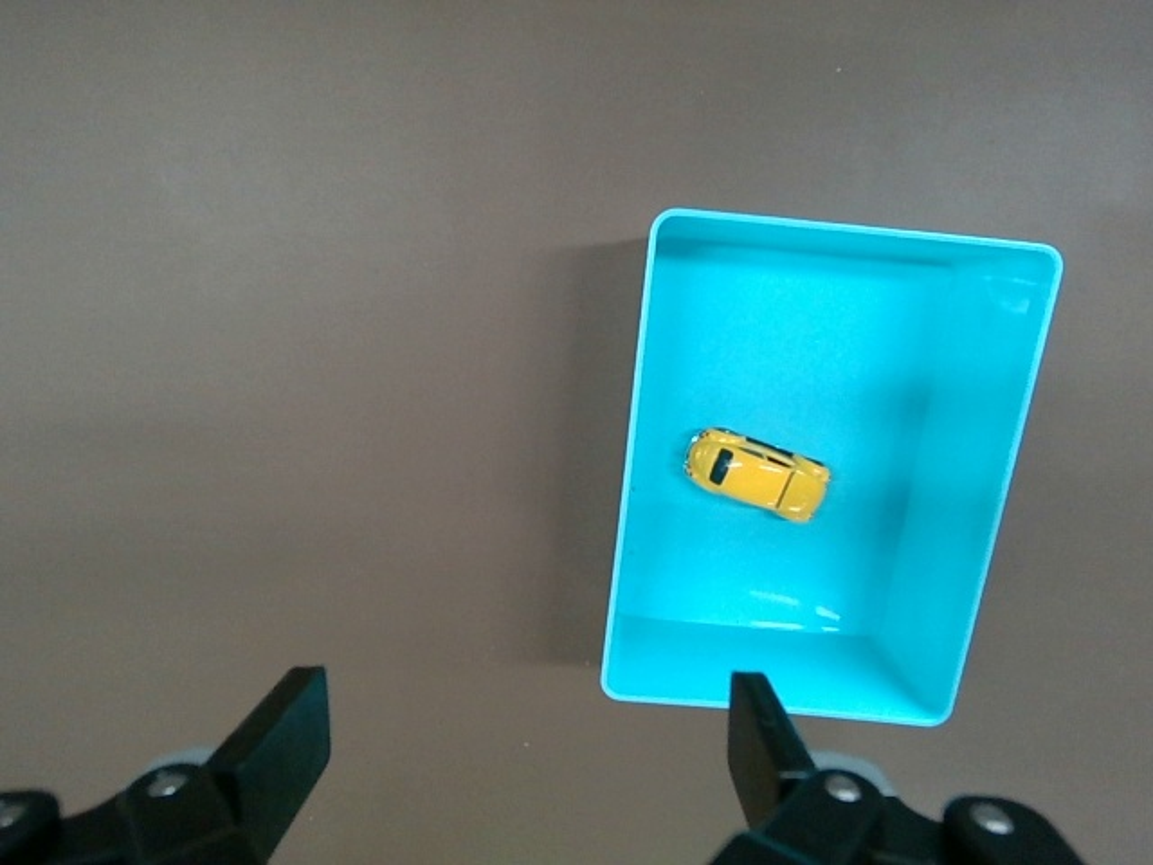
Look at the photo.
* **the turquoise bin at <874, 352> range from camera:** 51.0cm
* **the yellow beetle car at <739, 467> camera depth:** 49.6cm
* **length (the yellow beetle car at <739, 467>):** 10.2cm
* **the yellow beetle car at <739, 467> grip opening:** 4.5cm
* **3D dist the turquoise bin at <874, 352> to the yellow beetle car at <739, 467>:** 13.3cm
